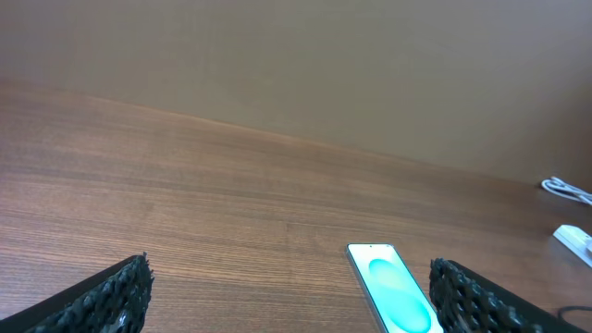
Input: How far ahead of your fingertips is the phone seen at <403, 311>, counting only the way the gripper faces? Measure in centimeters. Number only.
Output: 14.3
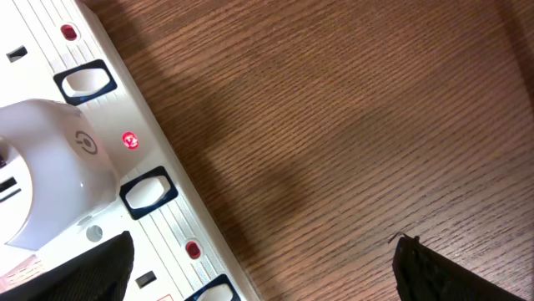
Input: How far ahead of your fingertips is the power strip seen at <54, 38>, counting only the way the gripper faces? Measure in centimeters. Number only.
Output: 5.2
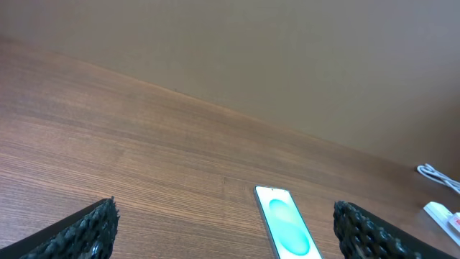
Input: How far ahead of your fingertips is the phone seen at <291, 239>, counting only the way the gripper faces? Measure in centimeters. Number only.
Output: 15.5
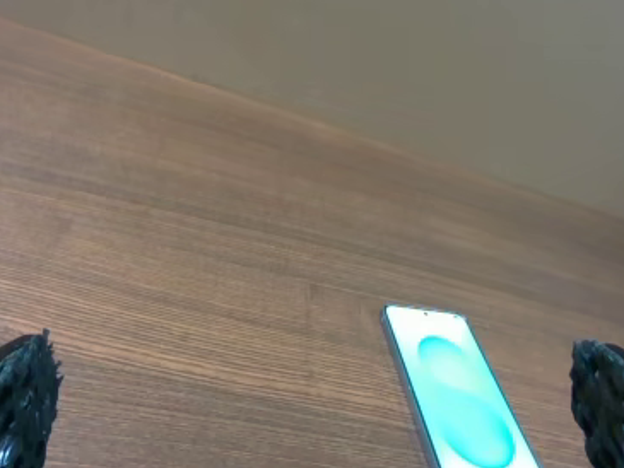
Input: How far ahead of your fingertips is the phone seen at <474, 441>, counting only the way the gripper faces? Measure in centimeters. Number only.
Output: 15.1
